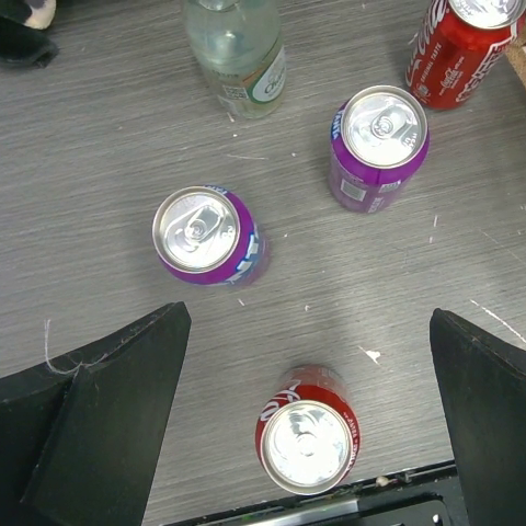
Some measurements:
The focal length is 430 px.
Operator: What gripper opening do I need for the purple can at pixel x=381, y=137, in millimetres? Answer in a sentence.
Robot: The real width of the purple can at pixel x=381, y=137 is roughly 61 mm.
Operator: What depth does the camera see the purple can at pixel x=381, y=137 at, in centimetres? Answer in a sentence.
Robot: Relative to the camera, the purple can at pixel x=381, y=137 sits at a depth of 26.9 cm.
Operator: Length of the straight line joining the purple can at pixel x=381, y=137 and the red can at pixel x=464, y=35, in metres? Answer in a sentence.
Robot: The Euclidean distance from the purple can at pixel x=381, y=137 to the red can at pixel x=464, y=35 measures 0.095 m.
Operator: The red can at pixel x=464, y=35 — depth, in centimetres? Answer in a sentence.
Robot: In camera coordinates, the red can at pixel x=464, y=35 has a depth of 28.4 cm.
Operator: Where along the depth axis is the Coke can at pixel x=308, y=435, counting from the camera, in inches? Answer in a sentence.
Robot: The Coke can at pixel x=308, y=435 sits 9.8 in from the camera.
